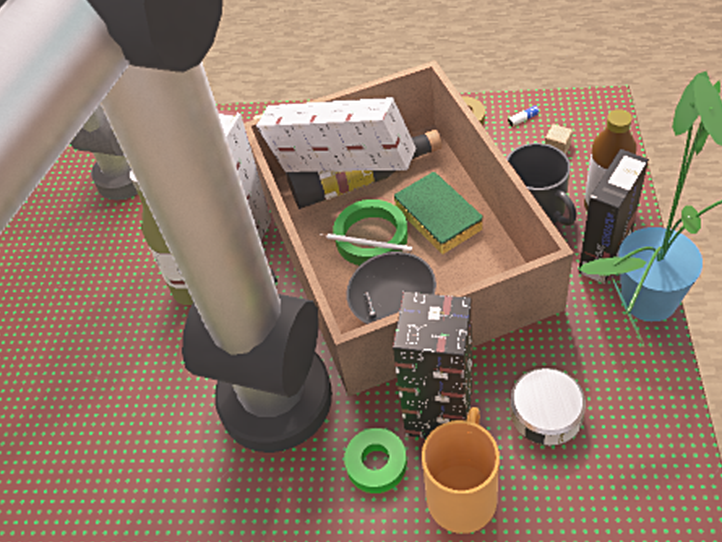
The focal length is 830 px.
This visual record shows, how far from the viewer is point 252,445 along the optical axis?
0.99 metres

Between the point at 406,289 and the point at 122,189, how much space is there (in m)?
0.47

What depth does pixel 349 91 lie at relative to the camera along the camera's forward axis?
119.1 cm

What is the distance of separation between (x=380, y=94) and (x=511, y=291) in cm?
39.0

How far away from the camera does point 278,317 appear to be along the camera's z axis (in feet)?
2.87

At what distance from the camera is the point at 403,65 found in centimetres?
285.0

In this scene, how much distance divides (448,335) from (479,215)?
1.128 feet

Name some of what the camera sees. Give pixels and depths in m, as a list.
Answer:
- box (612, 210): 0.978 m
- can (547, 406): 0.958 m
- bowl (388, 283): 1.089 m

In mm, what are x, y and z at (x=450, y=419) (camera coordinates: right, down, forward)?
(100, 164, 939)

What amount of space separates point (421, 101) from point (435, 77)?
0.06 meters

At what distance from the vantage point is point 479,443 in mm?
900

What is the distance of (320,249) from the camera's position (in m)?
1.17

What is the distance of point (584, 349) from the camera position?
1.04 meters

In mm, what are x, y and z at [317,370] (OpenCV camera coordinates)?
(-52, 119, 1019)

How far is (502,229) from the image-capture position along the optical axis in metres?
1.16
